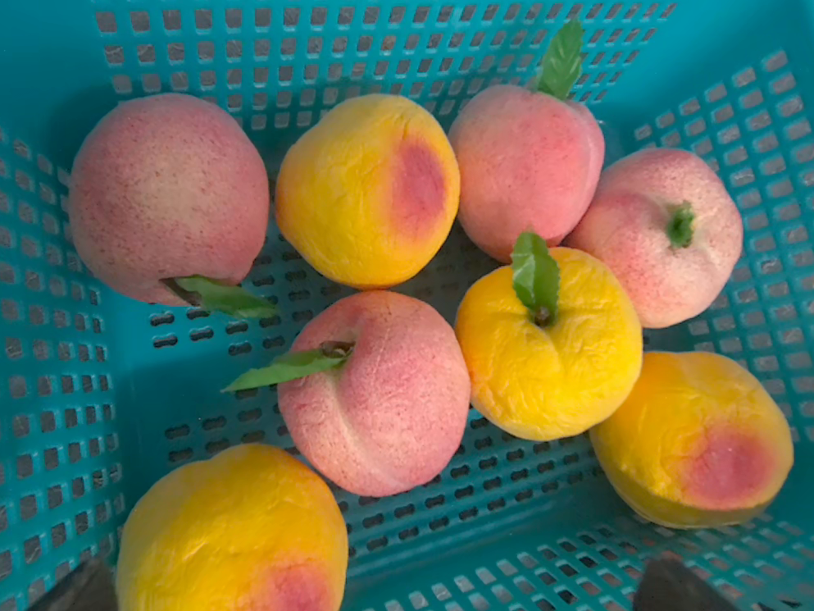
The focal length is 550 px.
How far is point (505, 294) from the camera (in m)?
0.23
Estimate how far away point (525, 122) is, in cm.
22.4
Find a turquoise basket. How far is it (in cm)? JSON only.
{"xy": [43, 4], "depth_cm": 17.2}
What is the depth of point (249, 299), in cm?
21.3
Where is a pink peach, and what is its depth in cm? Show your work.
Position in the image: (169, 189)
Edges: (68, 199), (268, 199)
Size in pixels = 268 - 68 = 200 px
True size ≈ 6.6 cm
Depth = focal length × true size / size in pixels = 550 × 6.6 / 200 = 18.1 cm
